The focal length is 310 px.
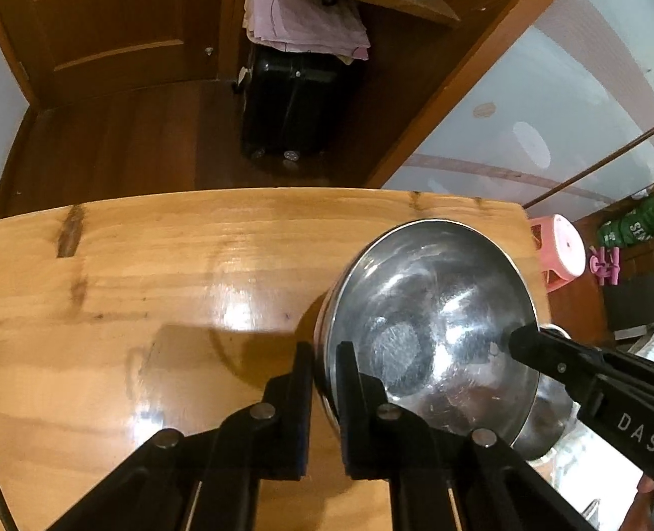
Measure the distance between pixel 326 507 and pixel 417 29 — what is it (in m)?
0.674

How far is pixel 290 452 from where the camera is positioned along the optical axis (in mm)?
66

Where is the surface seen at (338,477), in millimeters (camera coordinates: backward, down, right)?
(-176, 145, 9)

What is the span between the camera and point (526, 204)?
1.066m

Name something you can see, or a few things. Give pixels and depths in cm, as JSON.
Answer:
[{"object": "wooden table", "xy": [130, 285], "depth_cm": 17.1}, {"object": "large steel bowl", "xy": [426, 316], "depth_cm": 15.4}]

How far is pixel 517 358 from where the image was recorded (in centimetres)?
13.3

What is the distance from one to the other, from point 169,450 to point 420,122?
0.577 m

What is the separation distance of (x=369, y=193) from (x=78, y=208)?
0.744ft

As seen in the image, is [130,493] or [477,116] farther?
[477,116]

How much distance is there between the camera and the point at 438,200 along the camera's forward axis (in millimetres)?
256

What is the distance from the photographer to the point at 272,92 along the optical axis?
649mm

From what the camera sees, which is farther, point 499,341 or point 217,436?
point 499,341

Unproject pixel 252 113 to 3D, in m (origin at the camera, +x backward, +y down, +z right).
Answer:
(-0.720, -0.397, -0.192)

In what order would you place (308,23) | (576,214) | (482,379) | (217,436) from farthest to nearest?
(576,214), (308,23), (482,379), (217,436)

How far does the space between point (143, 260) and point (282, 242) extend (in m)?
0.096

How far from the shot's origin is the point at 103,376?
15.1 cm

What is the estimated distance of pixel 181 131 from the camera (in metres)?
0.900

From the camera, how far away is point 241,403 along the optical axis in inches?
6.83
